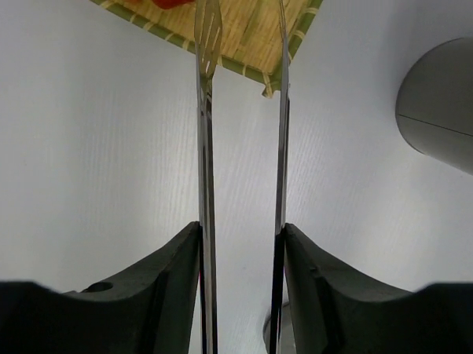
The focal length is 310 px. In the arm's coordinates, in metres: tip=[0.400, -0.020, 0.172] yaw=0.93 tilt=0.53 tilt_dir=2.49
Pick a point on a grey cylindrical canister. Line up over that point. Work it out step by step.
Grey cylindrical canister: at (446, 113)
Going straight down, the gripper lands at: (245, 157)
Offset right in the picture ≈ 0.140 m
Offset up in the picture ≈ 0.051 m
Picture right, in the arm's axes = (cos(yaw), sin(yaw)) = (cos(0.93), sin(0.93)) = (0.598, 0.802)
Picture up, in the arm's axes = (-sin(yaw), cos(yaw)) = (-0.802, 0.598)
Move = offset right × picture right + offset up × picture up = 0.140 × (0.598, 0.802) + 0.051 × (-0.802, 0.598) = (0.043, 0.143) m
Target = tip + move = (0.400, -0.020) + (0.043, 0.143) = (0.443, 0.123) m
Length of the move = √(0.043² + 0.143²) = 0.149 m
Lined up already (within 0.02 m)? 0.149 ≥ 0.02, so no
